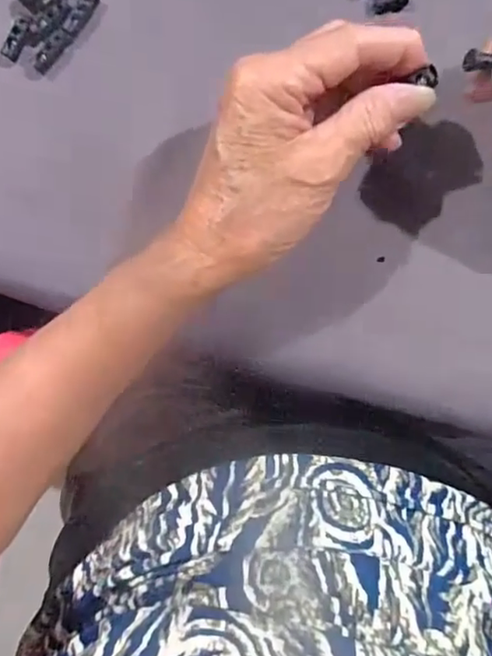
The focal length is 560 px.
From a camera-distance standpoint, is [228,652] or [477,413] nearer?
[228,652]

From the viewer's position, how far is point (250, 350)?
31.3 cm

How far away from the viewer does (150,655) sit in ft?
0.695

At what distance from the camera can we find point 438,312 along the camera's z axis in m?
0.288

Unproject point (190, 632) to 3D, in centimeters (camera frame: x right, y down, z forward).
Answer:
(-2.2, 11.9, 22.3)

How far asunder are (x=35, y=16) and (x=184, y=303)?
0.187m

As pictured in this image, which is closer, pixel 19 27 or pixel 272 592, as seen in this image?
pixel 272 592

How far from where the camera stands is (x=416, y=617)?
0.252 m

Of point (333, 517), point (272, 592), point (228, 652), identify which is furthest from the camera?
point (333, 517)

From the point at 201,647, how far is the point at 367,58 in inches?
9.29

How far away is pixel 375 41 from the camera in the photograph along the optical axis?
216 mm

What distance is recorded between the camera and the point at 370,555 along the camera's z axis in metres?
0.277

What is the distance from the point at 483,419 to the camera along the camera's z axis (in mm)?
296

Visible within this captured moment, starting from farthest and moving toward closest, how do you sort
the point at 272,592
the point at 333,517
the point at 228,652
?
the point at 333,517 > the point at 272,592 > the point at 228,652

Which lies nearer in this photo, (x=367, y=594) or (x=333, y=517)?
(x=367, y=594)

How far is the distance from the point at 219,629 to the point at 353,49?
232 mm

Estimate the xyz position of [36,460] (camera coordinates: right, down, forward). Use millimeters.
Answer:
(-99, 62, 265)

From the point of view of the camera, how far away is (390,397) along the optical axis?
0.307 metres

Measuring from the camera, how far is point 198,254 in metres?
0.230

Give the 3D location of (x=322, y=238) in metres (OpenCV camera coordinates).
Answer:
(0.040, -0.047, 0.296)

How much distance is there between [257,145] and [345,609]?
7.82 inches

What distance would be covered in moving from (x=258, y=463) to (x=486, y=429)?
12.1cm

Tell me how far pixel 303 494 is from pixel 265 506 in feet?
0.069
